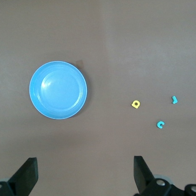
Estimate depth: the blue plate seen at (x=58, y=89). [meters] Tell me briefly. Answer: The distance between the lens and the blue plate seen at (x=58, y=89) is 0.575 meters.
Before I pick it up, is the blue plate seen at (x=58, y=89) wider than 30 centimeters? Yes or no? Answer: No
